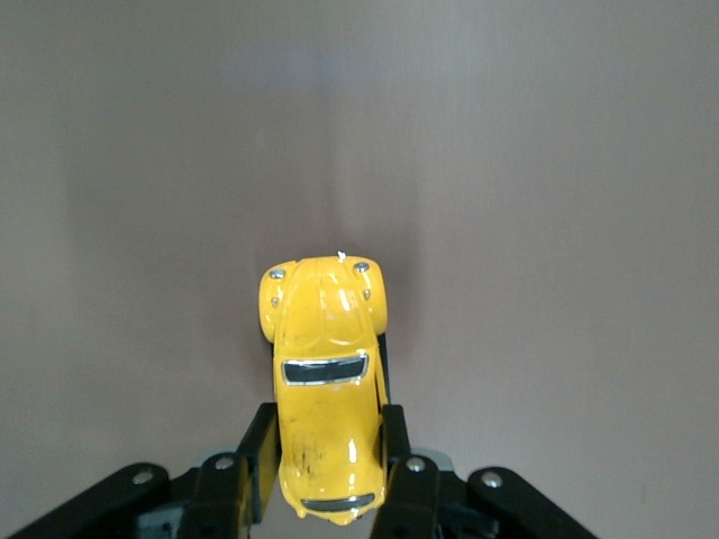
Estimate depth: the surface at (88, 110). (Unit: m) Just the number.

0.171

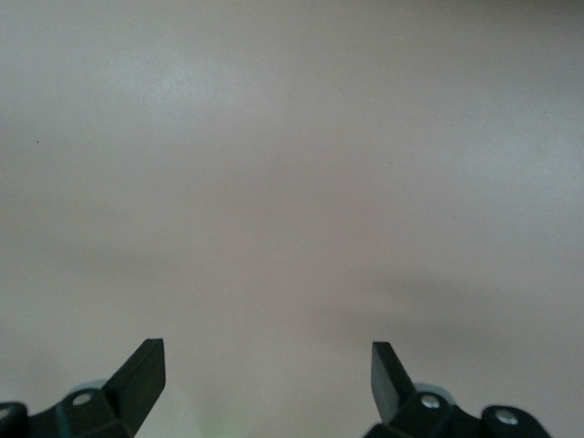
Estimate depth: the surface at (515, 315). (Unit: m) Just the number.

0.567

